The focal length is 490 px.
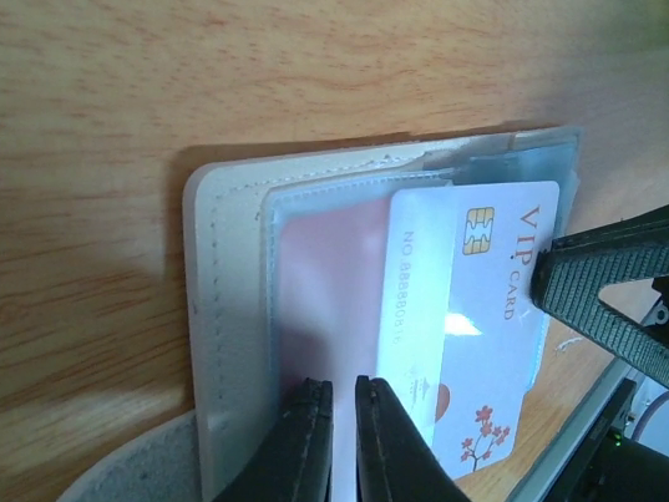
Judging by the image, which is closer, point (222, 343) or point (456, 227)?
point (222, 343)

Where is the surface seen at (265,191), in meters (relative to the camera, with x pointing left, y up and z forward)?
(0.011, 0.009, 0.076)

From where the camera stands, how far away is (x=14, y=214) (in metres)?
0.056

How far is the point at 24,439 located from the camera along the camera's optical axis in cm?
6.4

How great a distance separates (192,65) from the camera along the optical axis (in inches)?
2.61

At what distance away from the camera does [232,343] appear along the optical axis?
0.260 feet

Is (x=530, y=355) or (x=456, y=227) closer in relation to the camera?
(x=456, y=227)

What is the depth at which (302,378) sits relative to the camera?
9.2cm

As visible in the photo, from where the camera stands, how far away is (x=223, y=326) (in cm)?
7.7

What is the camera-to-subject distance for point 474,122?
0.126m

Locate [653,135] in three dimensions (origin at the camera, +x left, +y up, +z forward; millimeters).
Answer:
(-192, 70, 285)

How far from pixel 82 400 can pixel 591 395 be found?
1.247ft

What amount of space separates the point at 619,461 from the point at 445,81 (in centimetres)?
36.2

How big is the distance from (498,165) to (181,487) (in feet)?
0.348

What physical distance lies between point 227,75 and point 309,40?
0.057 ft

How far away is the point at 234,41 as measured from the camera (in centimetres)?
7.0

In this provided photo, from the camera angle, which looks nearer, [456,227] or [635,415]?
[456,227]
